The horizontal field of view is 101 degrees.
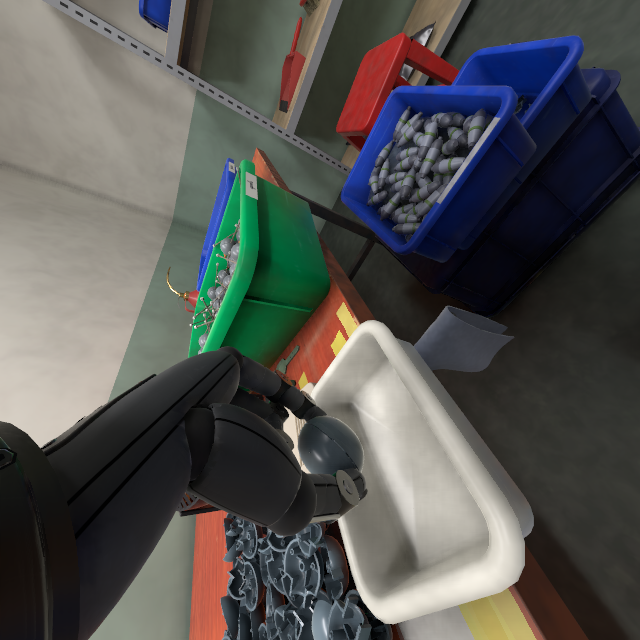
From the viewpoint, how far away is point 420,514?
0.492ft

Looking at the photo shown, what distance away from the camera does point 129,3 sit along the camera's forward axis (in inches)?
45.63

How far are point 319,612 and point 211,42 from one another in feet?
6.546

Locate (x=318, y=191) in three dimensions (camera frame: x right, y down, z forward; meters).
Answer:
(-0.011, -0.923, 1.890)

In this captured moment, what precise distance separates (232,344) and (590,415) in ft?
2.734

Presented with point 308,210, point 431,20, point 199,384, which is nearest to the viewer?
point 199,384

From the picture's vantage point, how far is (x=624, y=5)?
0.719 meters

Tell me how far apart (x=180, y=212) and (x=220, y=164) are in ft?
1.347

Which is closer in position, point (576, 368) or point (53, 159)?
point (576, 368)

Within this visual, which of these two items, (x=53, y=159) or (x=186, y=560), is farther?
(x=53, y=159)

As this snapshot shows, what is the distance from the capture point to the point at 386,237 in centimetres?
53.0

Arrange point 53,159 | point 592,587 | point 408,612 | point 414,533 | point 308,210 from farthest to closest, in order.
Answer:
point 53,159
point 592,587
point 308,210
point 414,533
point 408,612

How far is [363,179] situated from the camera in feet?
2.355

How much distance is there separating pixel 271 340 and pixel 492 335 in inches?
9.35

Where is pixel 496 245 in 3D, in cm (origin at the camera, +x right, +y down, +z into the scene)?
(45.6, -19.2, 67.9)

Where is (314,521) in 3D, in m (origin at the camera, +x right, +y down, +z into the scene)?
(-0.002, 0.069, 0.090)

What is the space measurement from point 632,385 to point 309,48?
1.617 metres

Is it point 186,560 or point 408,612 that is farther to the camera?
point 186,560

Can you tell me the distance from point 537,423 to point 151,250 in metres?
1.760

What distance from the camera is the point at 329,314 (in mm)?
285

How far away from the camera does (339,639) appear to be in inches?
6.22

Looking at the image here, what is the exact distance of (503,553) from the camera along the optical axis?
8.6 cm

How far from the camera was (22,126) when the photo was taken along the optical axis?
1.305 meters
